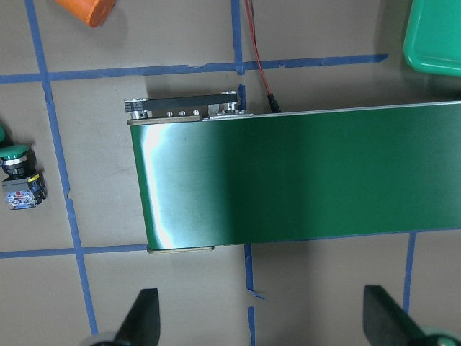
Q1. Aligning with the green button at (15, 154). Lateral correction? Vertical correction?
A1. left: 27.7 centimeters / up: 5.3 centimeters

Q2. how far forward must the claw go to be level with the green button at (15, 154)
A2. about 24.9 centimeters

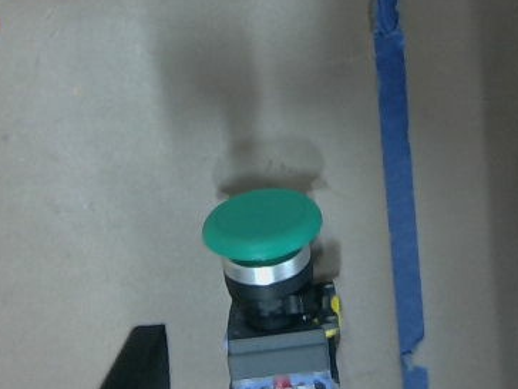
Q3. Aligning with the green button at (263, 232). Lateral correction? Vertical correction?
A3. left: 2.8 centimeters / up: 1.1 centimeters

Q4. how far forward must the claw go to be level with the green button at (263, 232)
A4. about 4.5 centimeters

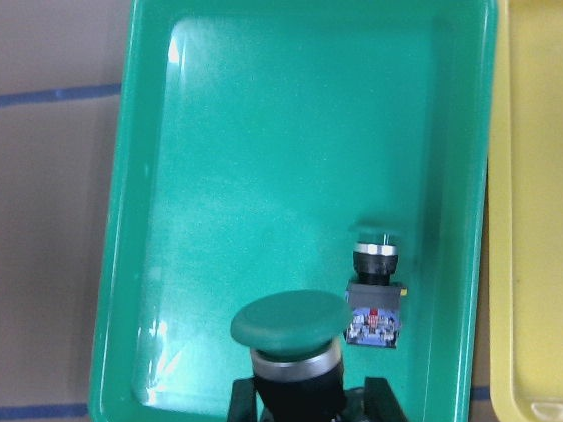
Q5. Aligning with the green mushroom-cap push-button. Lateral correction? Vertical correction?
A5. left: 0.7 centimeters / up: 3.4 centimeters

